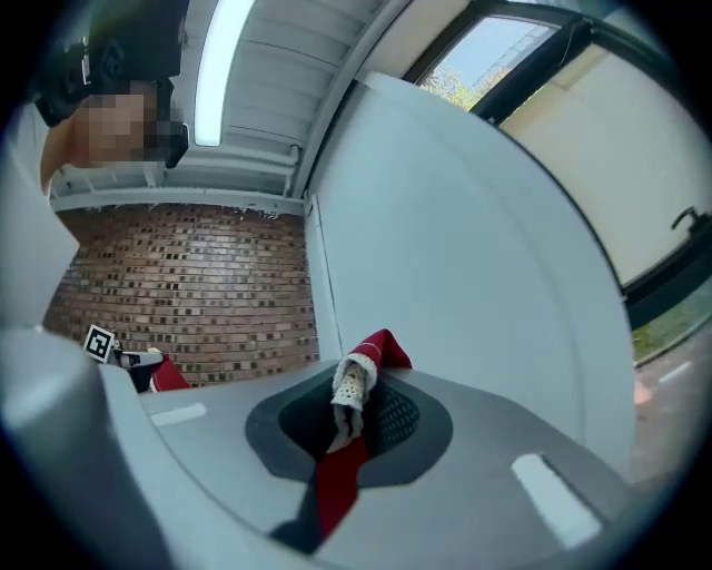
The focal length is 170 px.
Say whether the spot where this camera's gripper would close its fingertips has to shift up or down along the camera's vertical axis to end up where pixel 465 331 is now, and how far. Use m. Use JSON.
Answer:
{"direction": "down", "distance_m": 0.066}

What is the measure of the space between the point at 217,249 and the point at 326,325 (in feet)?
3.467

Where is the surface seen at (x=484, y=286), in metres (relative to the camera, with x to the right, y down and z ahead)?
(0.272, 0.016, 0.303)

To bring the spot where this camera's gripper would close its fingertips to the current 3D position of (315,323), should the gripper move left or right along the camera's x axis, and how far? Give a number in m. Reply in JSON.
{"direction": "left", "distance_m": 0.303}

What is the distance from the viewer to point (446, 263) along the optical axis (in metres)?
0.384

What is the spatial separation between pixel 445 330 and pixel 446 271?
0.147 meters

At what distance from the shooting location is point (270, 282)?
123.5 cm

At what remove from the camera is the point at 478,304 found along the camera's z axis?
0.312 m

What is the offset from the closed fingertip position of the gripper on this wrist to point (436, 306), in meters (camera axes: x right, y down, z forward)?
(0.218, 0.019, 0.300)

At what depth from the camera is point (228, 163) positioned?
105.5 cm

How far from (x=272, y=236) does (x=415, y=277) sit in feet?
4.488

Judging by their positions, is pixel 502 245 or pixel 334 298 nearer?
pixel 502 245

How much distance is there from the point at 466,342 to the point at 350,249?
61.3 centimetres

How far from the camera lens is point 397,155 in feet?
1.713

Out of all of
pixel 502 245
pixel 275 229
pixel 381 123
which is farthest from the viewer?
pixel 275 229

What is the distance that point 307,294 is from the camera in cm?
134.1

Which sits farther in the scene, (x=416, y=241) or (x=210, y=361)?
(x=210, y=361)

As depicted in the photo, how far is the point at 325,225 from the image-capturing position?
3.682ft

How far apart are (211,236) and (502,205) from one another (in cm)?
172.3

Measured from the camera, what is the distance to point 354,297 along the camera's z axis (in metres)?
0.767

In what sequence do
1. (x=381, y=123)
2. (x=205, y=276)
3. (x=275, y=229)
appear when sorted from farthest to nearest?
(x=275, y=229) > (x=205, y=276) > (x=381, y=123)

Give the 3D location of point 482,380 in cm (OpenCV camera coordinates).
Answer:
(28.0, 22.3, 28.5)

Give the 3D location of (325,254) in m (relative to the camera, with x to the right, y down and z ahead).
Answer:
(-0.196, -0.163, 1.090)

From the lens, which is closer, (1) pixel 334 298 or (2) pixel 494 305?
(2) pixel 494 305

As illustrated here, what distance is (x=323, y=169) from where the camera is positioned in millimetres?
1246

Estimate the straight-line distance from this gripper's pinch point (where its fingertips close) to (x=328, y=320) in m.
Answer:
0.943

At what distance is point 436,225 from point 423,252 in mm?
81
